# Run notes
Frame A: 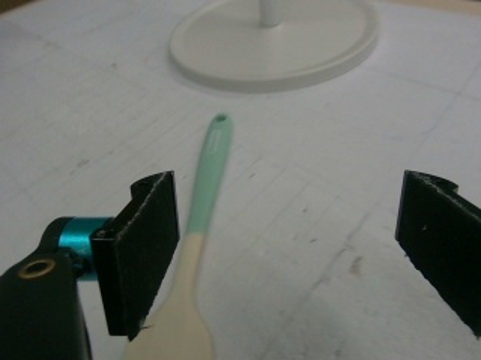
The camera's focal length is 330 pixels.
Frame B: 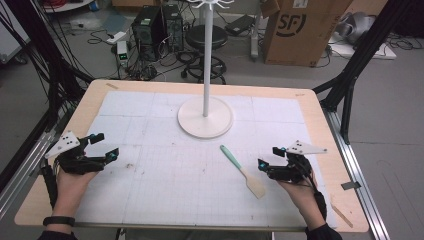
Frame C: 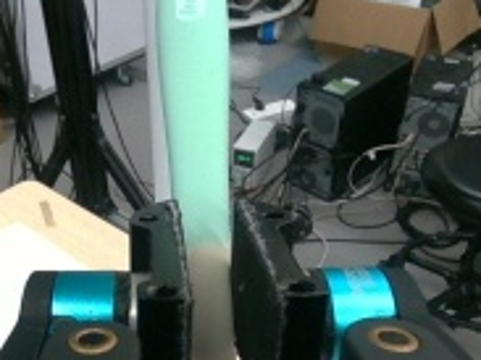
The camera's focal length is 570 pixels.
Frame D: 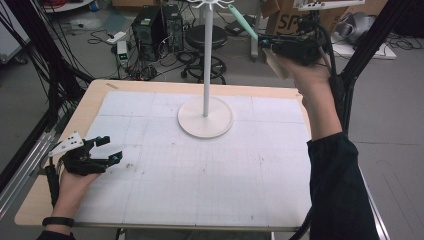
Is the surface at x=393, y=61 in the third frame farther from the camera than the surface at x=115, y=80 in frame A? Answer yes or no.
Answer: yes
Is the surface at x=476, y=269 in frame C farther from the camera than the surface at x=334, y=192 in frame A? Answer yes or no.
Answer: yes
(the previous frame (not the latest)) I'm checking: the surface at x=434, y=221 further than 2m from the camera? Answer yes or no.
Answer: no
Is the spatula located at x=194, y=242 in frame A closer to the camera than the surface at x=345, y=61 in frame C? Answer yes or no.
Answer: yes
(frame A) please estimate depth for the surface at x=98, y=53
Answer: about 0.364m
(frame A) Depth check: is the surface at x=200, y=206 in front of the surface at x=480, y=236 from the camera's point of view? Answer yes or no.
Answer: no
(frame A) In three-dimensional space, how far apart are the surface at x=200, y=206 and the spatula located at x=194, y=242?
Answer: about 0.024m
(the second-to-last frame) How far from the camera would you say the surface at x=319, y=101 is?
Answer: about 1.698m
